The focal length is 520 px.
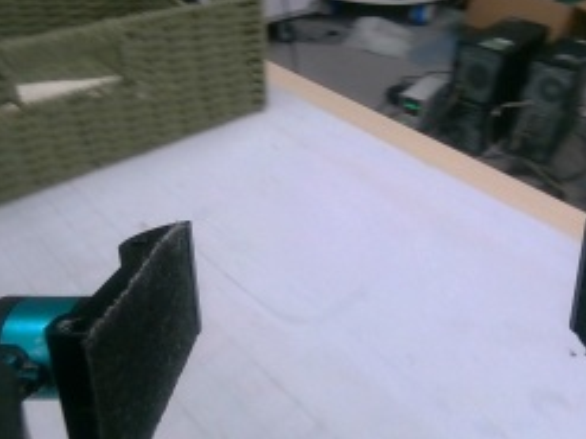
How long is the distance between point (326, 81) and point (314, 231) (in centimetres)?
193.1

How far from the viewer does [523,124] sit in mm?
1675

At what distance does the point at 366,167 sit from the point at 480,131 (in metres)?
1.36

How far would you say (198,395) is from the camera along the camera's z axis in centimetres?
29.3

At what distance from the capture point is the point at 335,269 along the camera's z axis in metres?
0.37

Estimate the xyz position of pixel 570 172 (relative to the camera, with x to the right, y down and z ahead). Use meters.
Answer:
(0.947, -0.162, 1.694)

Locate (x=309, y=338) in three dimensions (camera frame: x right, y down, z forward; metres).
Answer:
(0.011, 0.075, 0.325)

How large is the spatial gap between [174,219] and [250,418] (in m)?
0.19

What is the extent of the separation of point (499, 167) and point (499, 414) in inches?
60.41

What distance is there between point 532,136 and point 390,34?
1.18 meters

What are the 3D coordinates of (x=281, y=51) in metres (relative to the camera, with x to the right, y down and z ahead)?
(-0.052, -0.800, 2.481)

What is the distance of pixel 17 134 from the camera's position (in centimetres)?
41.4

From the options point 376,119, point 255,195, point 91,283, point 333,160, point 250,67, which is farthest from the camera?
point 376,119

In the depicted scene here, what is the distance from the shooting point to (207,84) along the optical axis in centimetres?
50.5

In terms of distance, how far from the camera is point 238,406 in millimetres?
287

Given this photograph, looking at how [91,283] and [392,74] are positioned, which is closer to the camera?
[91,283]

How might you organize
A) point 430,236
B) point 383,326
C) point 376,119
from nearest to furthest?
1. point 383,326
2. point 430,236
3. point 376,119

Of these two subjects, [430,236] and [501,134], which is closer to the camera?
[430,236]

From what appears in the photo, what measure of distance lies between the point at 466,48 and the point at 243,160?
53.44 inches

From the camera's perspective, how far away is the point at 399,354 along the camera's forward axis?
0.31m

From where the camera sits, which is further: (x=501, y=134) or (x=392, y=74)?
(x=392, y=74)

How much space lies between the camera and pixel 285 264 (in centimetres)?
37.7

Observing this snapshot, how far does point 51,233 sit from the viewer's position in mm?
402
